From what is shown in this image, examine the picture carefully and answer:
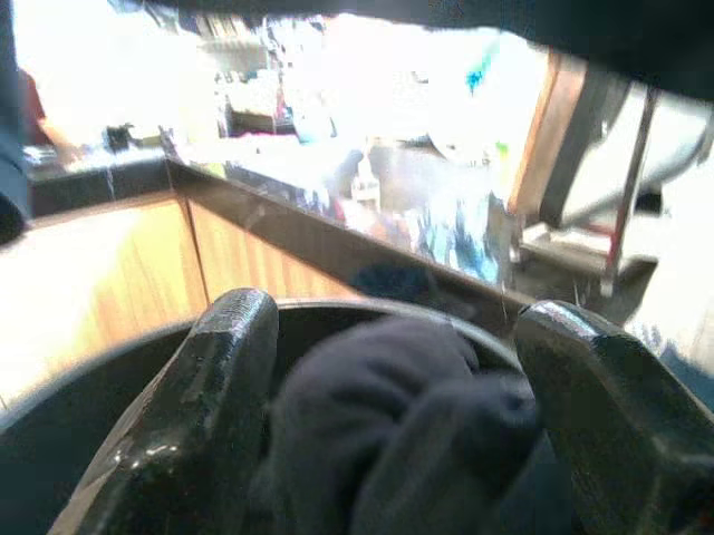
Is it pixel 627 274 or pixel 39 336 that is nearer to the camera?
pixel 627 274

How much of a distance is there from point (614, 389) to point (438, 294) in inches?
19.76

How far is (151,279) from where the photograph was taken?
41.73 inches

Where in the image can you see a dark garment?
[389, 424]

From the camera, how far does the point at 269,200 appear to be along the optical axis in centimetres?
85.5

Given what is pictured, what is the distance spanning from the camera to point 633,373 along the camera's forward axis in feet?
0.226

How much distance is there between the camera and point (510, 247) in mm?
566

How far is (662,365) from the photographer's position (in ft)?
0.231

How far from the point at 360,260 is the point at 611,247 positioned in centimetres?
35.3

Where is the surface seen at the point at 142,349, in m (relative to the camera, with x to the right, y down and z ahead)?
(-0.124, 0.047, 0.257)

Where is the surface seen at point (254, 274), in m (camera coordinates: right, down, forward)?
(-0.230, 0.017, 0.986)

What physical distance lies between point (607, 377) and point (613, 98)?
1.232 feet

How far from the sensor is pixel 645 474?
6.1 cm

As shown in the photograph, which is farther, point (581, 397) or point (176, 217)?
point (176, 217)

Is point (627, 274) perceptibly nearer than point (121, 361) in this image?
No

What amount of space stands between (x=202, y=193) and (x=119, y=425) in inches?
41.19

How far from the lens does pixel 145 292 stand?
1055 mm

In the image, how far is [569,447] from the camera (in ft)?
0.265
